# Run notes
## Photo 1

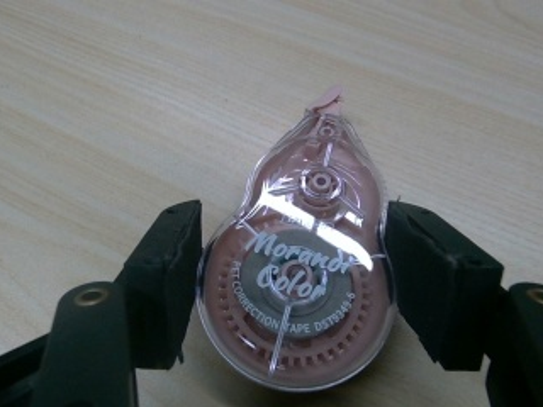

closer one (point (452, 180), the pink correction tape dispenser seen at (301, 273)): pink correction tape dispenser seen at (301, 273)
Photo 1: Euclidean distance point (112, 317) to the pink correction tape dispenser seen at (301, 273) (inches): 1.5
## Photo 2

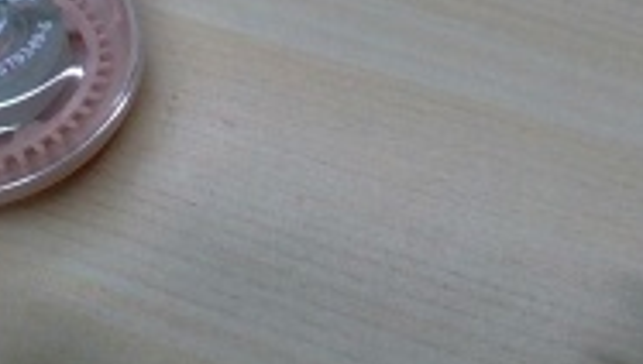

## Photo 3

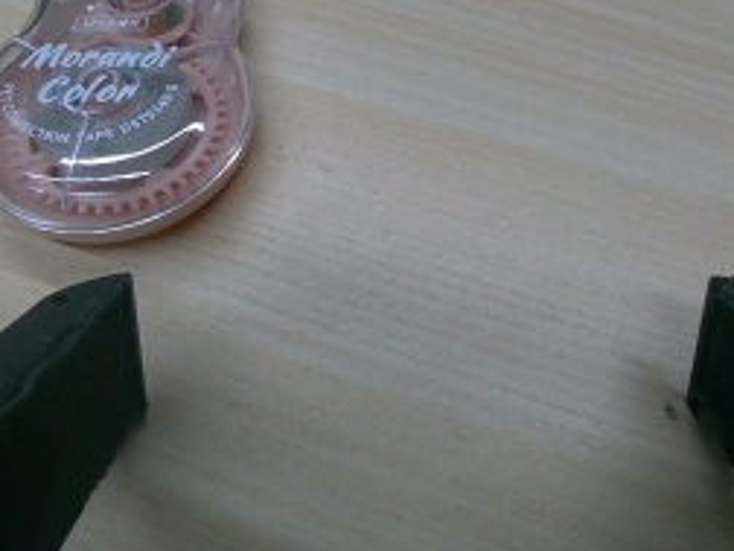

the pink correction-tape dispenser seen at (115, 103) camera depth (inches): 4.3
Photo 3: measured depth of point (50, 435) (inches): 2.6
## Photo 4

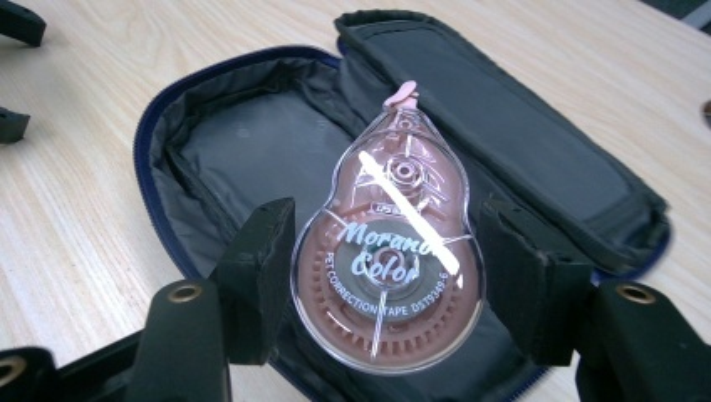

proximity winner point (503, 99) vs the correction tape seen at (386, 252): correction tape seen at (386, 252)
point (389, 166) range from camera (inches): 3.6
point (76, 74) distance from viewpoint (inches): 10.0
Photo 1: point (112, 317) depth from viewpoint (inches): 2.2
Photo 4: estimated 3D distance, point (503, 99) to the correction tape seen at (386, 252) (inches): 6.9
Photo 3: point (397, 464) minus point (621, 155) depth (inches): -1.0
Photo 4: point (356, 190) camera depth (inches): 3.5
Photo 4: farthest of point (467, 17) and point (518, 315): point (467, 17)
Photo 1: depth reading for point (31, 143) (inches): 5.4
